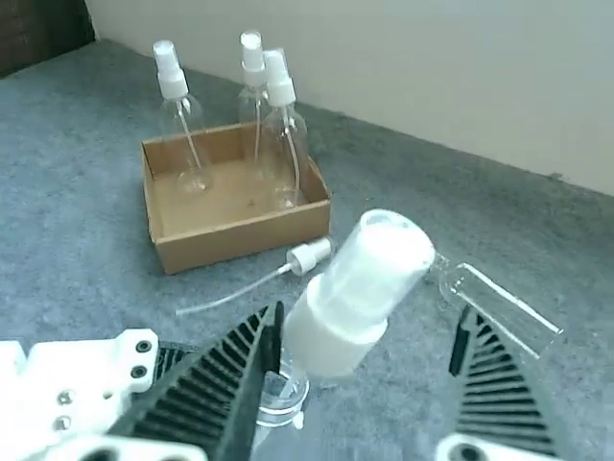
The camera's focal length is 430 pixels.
How far does the camera sit from the cardboard box located at (235, 236) in inches? Use a full sentence.
Answer: The cardboard box located at (235, 236) appears at a camera distance of 14.5 in.
Is the spot at (585, 345) nearer to the point the photo was taken from than the spot at (57, 42)?
Answer: yes
Say which is more distant from the camera: the spot at (20, 272) or the spot at (143, 71). Use a full sentence.
Answer: Between the spot at (143, 71) and the spot at (20, 272), the one that lies farther from the camera is the spot at (143, 71).
What's the camera depth reading for the spot at (8, 426) in inches? Use a full sentence.
Answer: From the look of it, the spot at (8, 426) is 4.9 in from the camera.
The spot at (209, 337) or the spot at (114, 371): which one is farther away from the camera? Use a full sentence.
Answer: When the spot at (209, 337) and the spot at (114, 371) are compared by camera distance, the farther is the spot at (209, 337).
Report the point-to-point distance between the cardboard box located at (235, 236) and the spot at (20, 272). (Unit: inches) Use a full sentence.
Answer: Measured in 3D, the distance from the cardboard box located at (235, 236) to the spot at (20, 272) is 7.5 in.
Estimate the distance that separates the spot at (209, 337) and the spot at (143, 71). (Unit: inches) Use a full sentence.
Answer: The distance separating the spot at (209, 337) and the spot at (143, 71) is roughly 18.9 in.
